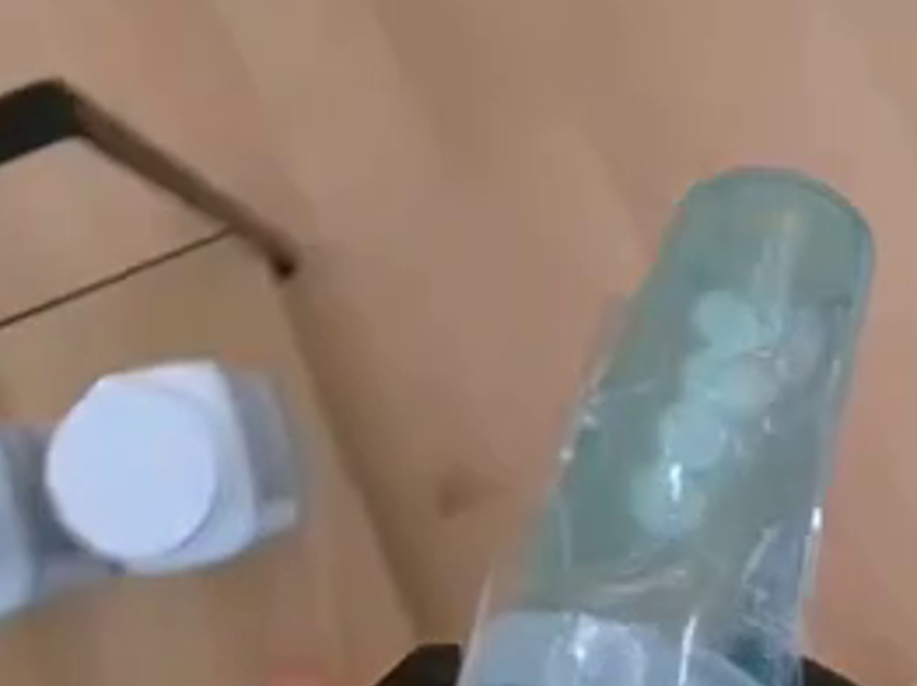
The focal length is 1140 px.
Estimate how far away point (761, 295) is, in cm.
11.1
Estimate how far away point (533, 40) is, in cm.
37.2
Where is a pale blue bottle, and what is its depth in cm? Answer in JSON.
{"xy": [659, 502], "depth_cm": 9.5}
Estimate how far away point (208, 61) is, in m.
0.38
